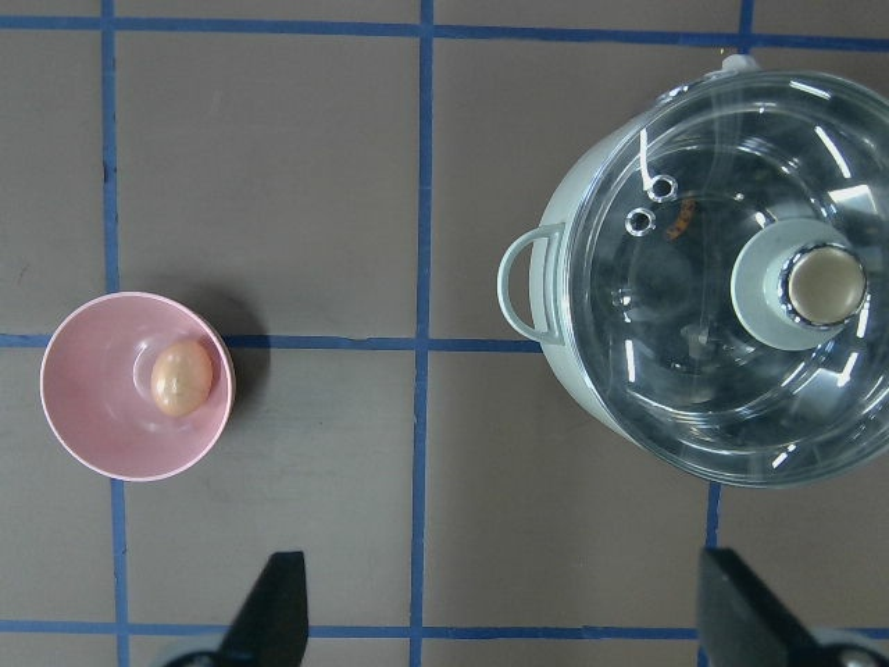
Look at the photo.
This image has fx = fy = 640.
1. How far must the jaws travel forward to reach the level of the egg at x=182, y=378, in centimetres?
31.1 centimetres
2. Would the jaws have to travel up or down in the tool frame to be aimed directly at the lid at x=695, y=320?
up
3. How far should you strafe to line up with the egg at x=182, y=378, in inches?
left 8.2 inches
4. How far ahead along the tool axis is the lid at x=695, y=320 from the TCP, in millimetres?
304 millimetres
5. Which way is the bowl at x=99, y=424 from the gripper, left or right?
left
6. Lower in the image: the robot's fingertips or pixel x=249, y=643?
pixel x=249, y=643
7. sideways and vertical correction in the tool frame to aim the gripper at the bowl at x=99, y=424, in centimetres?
left 27.2 centimetres / down 4.2 centimetres
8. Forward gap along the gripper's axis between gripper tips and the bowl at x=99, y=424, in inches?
12.4 inches
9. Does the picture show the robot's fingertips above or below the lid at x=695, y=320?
below
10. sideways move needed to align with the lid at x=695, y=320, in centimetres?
right 16.4 centimetres
